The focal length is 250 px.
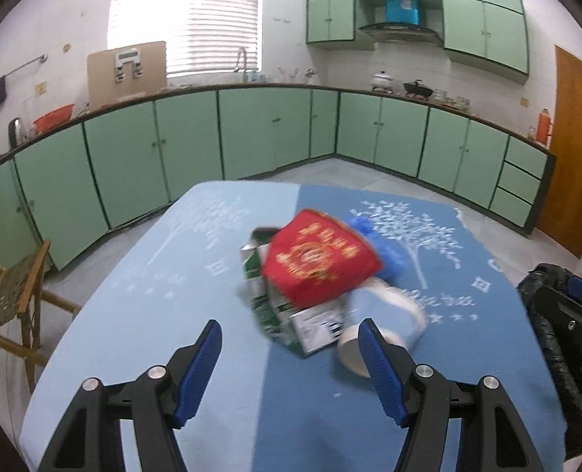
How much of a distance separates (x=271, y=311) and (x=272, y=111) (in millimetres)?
1822

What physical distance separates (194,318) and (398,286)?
22.1 centimetres

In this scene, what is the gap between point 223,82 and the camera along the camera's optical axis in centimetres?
180.1

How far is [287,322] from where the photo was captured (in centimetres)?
19.7

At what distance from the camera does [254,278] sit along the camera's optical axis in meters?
0.230

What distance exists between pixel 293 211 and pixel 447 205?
0.335m

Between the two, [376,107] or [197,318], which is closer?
[197,318]

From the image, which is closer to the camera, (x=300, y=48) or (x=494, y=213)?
(x=494, y=213)

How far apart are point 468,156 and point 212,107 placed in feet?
6.371

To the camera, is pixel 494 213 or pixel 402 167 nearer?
pixel 494 213

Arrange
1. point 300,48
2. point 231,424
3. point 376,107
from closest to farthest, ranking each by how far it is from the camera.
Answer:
point 231,424
point 376,107
point 300,48

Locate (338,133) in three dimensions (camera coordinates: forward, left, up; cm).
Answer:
(237.8, -49.2, 107.5)

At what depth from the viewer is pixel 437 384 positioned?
5.9 centimetres

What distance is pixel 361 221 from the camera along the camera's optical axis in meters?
0.260

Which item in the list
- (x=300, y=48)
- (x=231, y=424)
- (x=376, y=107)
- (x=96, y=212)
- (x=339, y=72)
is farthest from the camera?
(x=339, y=72)

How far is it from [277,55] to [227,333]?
2.668 meters

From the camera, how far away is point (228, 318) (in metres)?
0.219

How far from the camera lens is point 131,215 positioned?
4.197 ft

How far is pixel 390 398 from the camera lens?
6.6cm

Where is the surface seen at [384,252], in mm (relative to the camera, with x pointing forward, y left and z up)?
(235, -94, -16)

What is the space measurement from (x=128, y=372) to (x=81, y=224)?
1.336m

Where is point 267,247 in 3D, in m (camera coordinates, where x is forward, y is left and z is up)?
(0.236, 0.023, -0.011)

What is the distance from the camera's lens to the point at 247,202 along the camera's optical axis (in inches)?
16.56
